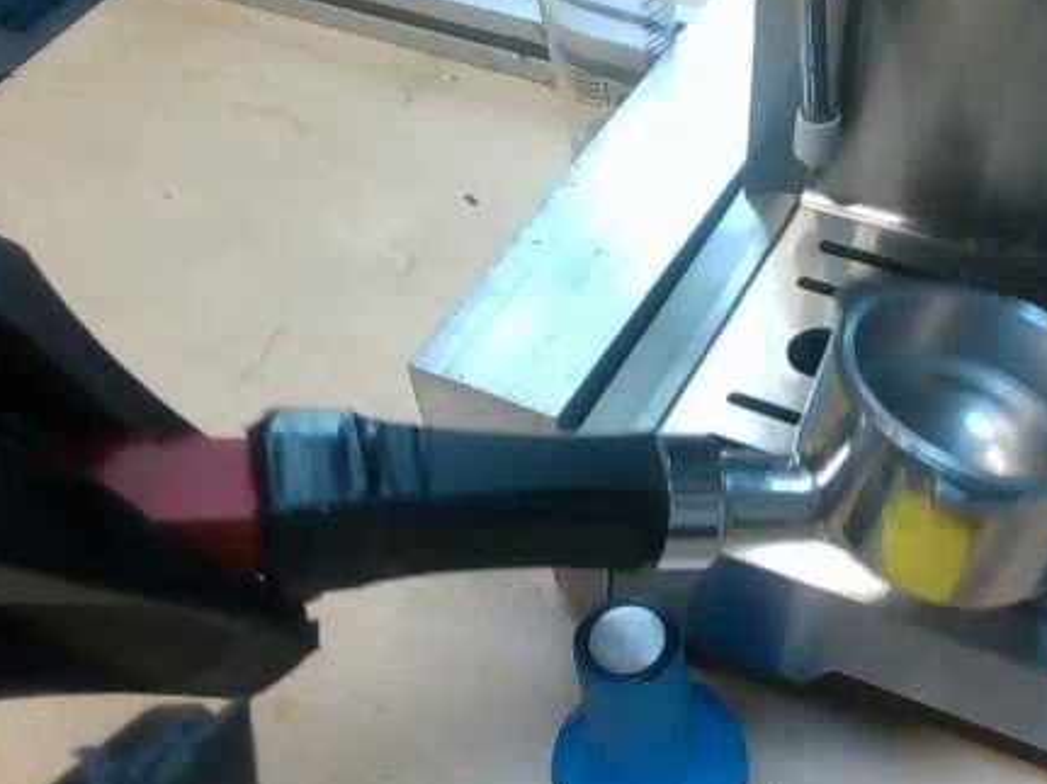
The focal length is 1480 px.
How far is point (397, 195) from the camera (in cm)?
55.0
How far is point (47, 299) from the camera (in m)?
0.247
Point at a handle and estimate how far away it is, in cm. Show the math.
Position in the image: (370, 498)
Opposite edges: (264, 507), (663, 469)
Size in pixels = sqrt((663 - 264)^2 + (507 - 469)^2) = 401 px
Actual size: about 7.0 cm
Depth = focal length * actual size / size in pixels = 1480 * 7.0 / 401 = 25.8 cm
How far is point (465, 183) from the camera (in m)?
0.552
